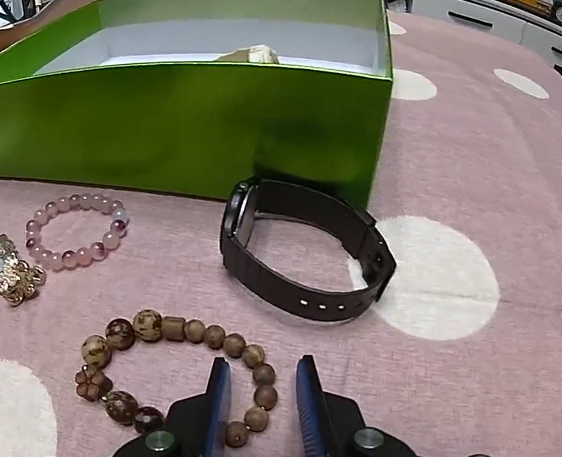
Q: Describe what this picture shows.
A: A gripper reaches over a pink cloth with white dots, where a black watch, a brown beaded bracelet, a pink beaded bracelet and a sparkly ornament lie near a shiny green box.
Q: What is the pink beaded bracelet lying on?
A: A pink cloth with white dots
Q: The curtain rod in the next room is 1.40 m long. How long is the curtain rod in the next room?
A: 1.40 m
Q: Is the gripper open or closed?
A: The gripper is open.
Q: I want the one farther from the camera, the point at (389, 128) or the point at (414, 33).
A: the point at (414, 33)
